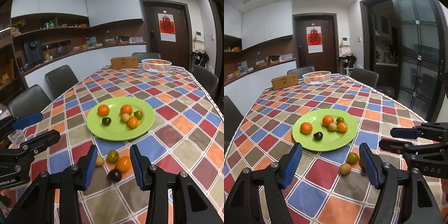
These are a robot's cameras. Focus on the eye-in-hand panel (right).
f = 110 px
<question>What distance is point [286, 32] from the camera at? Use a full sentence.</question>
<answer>From the lens, point [286, 32] is about 1.323 m away.</answer>
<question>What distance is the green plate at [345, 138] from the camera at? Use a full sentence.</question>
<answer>From the lens, the green plate at [345, 138] is about 0.303 m away.</answer>
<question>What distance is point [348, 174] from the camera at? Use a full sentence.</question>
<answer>From the lens, point [348, 174] is about 0.217 m away.</answer>
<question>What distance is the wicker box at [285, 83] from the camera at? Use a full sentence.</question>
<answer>From the lens, the wicker box at [285, 83] is about 0.865 m away.</answer>
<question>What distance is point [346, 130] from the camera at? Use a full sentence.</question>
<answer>From the lens, point [346, 130] is about 0.331 m away.</answer>
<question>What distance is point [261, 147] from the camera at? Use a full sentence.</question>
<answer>From the lens, point [261, 147] is about 0.283 m away.</answer>
